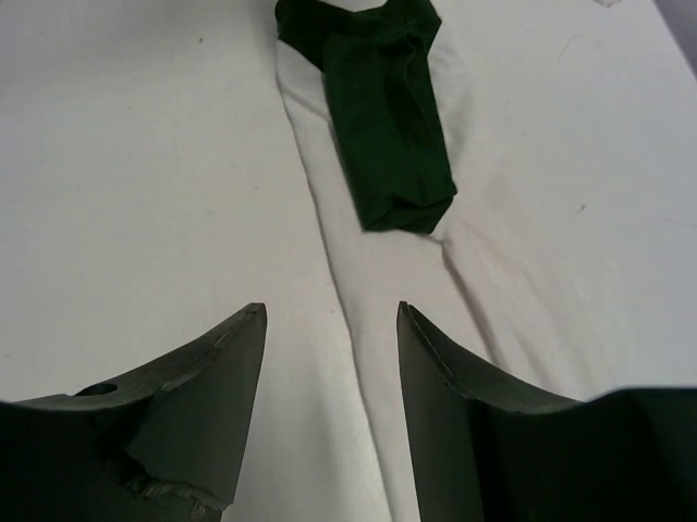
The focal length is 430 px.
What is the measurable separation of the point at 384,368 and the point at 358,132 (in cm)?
19.8

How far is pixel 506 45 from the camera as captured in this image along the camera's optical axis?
17.30 inches

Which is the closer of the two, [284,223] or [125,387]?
[125,387]

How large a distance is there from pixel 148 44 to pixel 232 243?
0.809 ft

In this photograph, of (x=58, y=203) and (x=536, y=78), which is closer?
(x=58, y=203)

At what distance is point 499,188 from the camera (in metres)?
0.378

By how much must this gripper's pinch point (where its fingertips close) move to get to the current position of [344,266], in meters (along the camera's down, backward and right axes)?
(-0.017, -0.205, 0.003)

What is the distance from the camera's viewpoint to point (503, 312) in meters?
0.341

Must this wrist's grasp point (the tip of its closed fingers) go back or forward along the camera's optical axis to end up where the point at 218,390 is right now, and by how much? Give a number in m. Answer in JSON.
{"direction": "back", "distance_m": 0.054}

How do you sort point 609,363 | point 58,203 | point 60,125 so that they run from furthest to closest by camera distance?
point 60,125 > point 58,203 > point 609,363

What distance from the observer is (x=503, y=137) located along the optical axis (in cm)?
40.1

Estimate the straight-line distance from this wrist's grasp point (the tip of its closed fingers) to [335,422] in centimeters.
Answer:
19.5

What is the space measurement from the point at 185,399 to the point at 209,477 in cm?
2.5

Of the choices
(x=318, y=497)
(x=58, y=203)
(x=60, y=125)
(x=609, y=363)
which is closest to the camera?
(x=318, y=497)

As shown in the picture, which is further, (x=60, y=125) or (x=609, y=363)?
(x=60, y=125)

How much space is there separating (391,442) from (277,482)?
0.285ft

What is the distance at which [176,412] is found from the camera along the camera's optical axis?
7.3 centimetres

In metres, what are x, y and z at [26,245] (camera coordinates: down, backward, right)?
(-0.019, -0.361, -0.276)

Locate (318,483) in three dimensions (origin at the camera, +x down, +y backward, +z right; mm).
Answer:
(155, -303, -22)

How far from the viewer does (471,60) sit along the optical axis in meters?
0.433

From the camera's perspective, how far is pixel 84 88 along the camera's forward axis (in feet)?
1.366

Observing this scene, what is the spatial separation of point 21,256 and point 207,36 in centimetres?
27.8

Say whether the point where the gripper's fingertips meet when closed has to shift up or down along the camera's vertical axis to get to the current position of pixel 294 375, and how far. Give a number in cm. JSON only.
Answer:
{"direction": "down", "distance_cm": 6.7}

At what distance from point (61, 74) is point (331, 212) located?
1.030 ft

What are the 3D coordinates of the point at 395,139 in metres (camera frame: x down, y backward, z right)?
(-0.110, -0.367, 0.040)

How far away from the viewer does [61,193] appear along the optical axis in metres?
0.378

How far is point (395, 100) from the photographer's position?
1.250 ft
